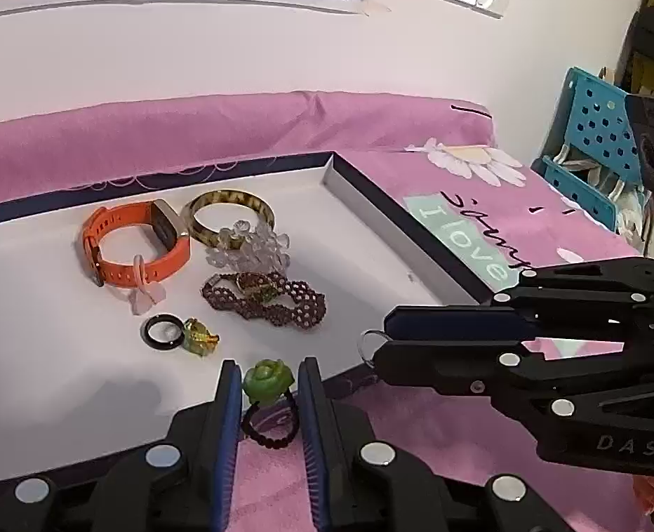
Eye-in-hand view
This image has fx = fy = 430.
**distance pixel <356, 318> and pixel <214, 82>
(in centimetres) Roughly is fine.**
25

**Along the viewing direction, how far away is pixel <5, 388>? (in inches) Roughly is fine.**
6

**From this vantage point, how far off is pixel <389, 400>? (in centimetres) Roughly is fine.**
21

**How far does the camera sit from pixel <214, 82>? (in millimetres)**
359

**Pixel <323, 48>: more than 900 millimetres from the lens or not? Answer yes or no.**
no

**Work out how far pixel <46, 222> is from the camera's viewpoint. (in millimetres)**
230

